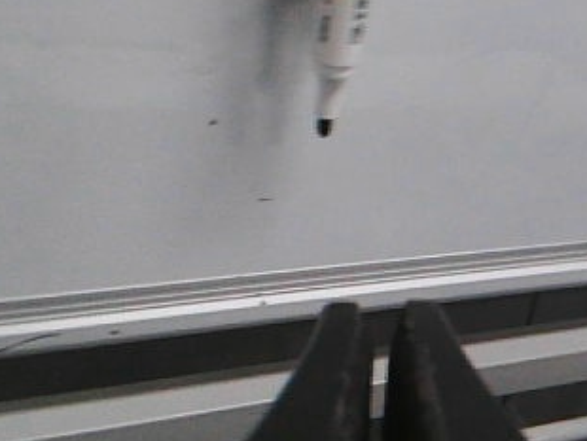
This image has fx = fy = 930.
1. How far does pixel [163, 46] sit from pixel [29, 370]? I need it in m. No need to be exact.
Roughly 0.12m.
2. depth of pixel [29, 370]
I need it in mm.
Its depth is about 321mm.
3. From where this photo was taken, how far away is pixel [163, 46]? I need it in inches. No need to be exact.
10in, roughly.
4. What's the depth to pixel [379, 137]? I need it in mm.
Roughly 310mm from the viewpoint.
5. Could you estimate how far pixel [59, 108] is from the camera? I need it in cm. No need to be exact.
The depth is 27cm.
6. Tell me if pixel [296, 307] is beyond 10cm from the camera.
Yes.
